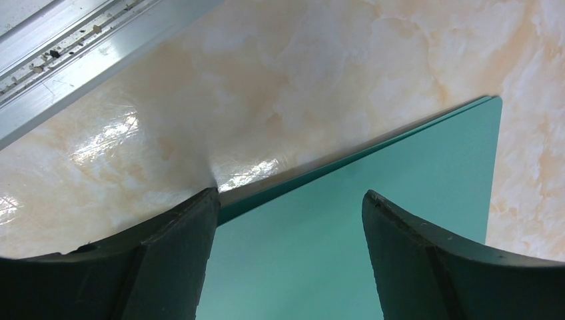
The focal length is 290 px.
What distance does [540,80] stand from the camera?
17.4 cm

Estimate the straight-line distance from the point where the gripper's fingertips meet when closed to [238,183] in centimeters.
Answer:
2.7

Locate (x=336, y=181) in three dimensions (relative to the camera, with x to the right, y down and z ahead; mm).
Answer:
(28, 12, 165)

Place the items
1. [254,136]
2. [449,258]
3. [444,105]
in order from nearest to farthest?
[449,258] < [254,136] < [444,105]

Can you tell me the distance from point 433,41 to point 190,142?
13.0 centimetres

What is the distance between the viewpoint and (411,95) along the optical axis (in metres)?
0.155

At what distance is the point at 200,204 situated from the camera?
0.122 meters

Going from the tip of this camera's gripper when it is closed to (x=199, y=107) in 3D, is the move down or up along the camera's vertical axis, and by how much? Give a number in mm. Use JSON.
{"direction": "up", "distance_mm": 43}

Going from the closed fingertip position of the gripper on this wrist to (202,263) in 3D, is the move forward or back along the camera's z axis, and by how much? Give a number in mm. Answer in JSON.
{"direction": "back", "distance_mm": 24}

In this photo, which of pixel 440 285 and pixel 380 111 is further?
pixel 380 111

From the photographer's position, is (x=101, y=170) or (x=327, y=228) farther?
(x=327, y=228)

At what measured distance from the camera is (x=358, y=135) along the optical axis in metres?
0.158

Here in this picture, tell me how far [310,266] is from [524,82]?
0.570 feet

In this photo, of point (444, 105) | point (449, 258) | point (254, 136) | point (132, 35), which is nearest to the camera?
point (449, 258)

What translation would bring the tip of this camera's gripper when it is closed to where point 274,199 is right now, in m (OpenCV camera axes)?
(-0.007, 0.002, 0.010)

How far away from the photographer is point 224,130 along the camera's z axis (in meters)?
0.138

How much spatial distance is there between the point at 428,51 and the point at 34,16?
16.9cm

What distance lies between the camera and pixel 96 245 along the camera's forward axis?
0.080 meters

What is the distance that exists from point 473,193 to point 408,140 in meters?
0.082

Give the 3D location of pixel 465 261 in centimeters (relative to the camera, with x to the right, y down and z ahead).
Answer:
(3.9, 2.2, 6.2)

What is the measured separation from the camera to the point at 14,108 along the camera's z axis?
0.113m

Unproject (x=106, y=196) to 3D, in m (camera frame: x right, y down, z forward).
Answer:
(-0.087, 0.017, 0.137)

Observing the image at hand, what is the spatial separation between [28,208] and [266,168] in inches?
4.38

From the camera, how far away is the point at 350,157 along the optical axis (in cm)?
16.2

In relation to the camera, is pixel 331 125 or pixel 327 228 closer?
pixel 331 125

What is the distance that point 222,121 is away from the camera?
13.5 centimetres

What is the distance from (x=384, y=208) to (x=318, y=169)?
0.051 m
